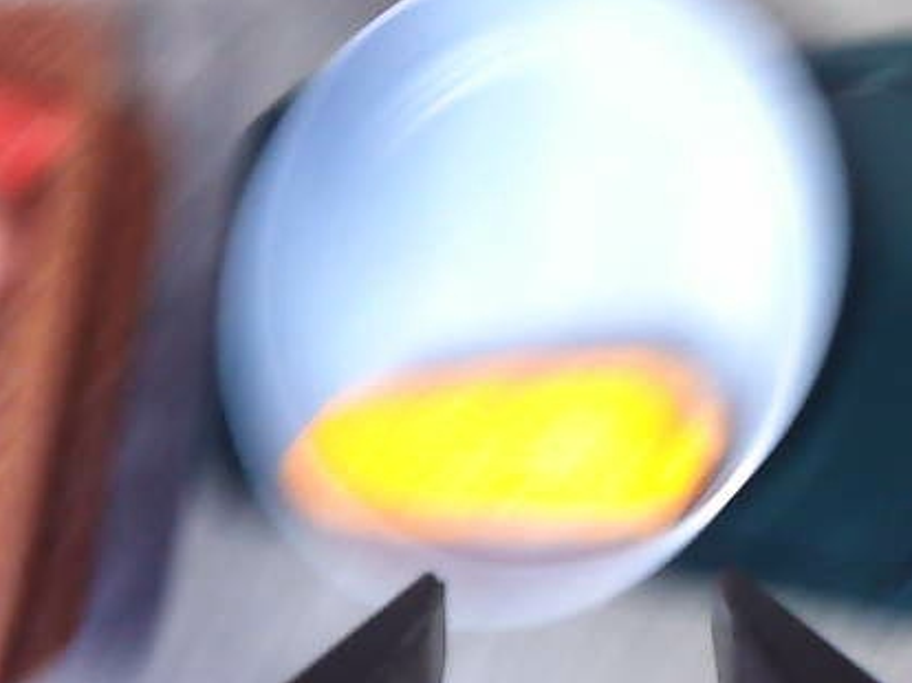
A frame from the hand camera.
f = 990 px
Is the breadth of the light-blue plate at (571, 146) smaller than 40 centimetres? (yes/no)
Yes
